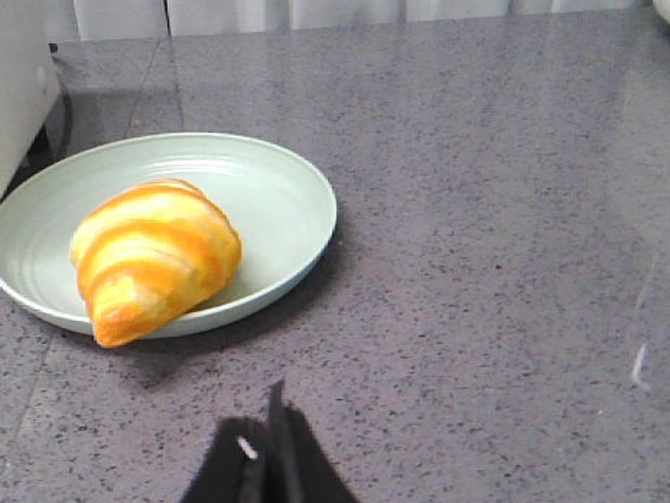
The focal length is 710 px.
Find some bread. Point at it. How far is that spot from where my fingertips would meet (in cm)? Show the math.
Where the fingertips would meet: pixel (268, 470), depth ≈ 11.7 cm
Bread: pixel (156, 249), depth ≈ 31.6 cm
Forward = object depth - fingertip depth = 31.6 - 11.7 = 19.9 cm
Right of the fingertips ≈ -4.4 cm
Down from the fingertips ≈ -4.3 cm
Distance = √(forward² + right² + down²) = √(19.9² + (-4.4)² + (-4.3)²) = 20.8 cm
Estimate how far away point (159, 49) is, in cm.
70.0
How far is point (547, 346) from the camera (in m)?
0.335
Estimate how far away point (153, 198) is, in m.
0.335
